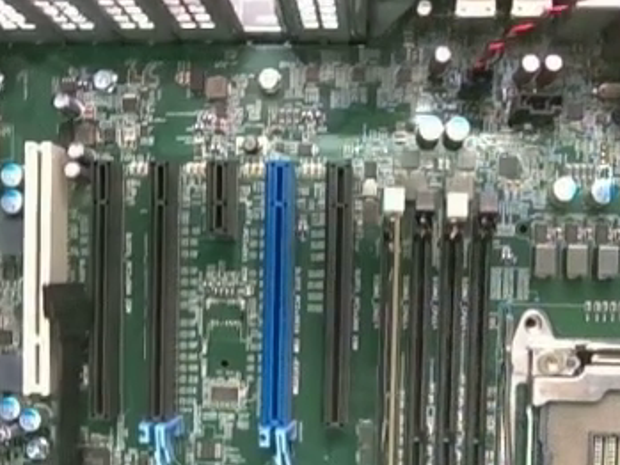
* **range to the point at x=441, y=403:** 23.2 cm
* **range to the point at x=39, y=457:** 24.4 cm
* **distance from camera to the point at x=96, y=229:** 24.1 cm
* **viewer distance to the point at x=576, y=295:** 23.3 cm
